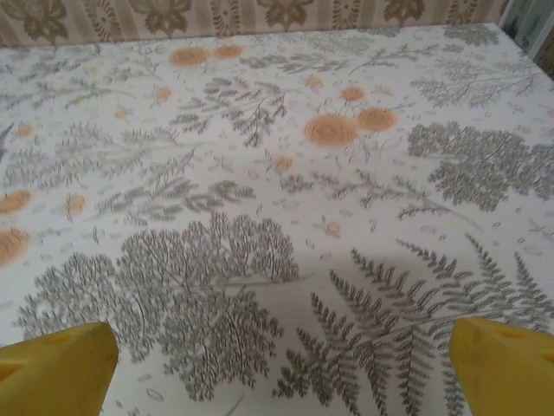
### What's farther from the viewpoint: the surface at [453, 318] or the surface at [200, 18]?
the surface at [200, 18]

### The surface at [99, 20] is how far from the camera in m?
0.388 m

### For this image, determine the depth of the surface at [116, 403]. I need it in m.
0.156 m

### How far off is the surface at [447, 108] from whoever took this picture in m?
0.285 m

### What's the straight distance from the surface at [21, 144] over to the surface at [200, 18] in m?
0.241 m

### Tell me how much more distant the surface at [21, 144] is than the surface at [337, 350]. I need it in m.
0.102 m

